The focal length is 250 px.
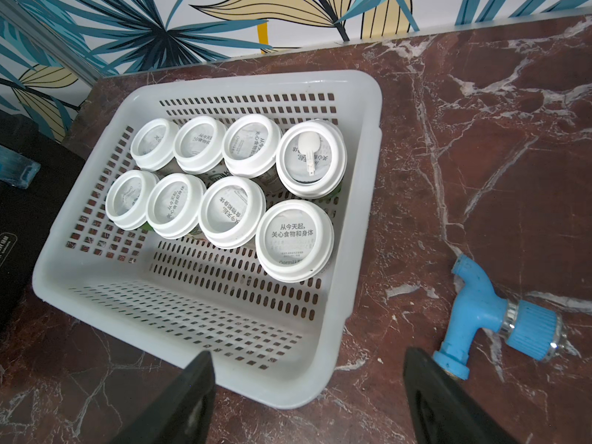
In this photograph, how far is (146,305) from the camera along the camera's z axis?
0.28 meters

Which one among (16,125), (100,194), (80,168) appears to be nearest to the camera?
(100,194)

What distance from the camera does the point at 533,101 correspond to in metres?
0.27

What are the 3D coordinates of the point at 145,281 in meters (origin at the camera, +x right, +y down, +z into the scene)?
(-0.207, 0.077, 0.356)

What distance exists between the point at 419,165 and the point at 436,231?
78mm

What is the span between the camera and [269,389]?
0.547ft

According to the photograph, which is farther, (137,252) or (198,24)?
(198,24)

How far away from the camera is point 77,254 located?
316 millimetres

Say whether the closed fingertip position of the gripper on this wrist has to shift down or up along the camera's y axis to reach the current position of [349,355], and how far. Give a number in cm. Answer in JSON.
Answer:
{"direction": "down", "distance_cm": 7.6}

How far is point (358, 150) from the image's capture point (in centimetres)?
20.3

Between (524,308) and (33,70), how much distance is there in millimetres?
954

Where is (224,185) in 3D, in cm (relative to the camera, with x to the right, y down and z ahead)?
(-7.5, -3.7, 26.8)

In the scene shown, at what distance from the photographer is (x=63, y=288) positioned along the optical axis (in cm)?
27.7

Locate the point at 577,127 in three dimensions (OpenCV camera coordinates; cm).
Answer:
(29.5, -9.2, 24.4)

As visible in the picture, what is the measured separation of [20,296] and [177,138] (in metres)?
0.42

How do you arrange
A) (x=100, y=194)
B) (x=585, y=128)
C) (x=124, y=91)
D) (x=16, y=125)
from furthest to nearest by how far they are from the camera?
(x=124, y=91), (x=16, y=125), (x=100, y=194), (x=585, y=128)

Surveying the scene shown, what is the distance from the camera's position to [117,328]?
223mm

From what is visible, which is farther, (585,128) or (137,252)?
(137,252)

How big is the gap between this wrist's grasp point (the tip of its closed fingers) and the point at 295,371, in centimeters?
9.4

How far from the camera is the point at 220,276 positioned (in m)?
0.33

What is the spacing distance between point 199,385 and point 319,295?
0.658ft

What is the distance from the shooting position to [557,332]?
17.3 cm

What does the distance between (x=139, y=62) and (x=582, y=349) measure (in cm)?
84.9

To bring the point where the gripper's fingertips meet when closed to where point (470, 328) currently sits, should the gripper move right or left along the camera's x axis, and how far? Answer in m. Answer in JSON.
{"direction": "right", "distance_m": 0.144}

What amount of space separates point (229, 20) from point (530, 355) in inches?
23.18

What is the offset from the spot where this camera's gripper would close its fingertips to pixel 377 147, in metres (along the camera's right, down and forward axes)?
(0.060, -0.105, 0.101)

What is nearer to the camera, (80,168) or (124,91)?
(80,168)
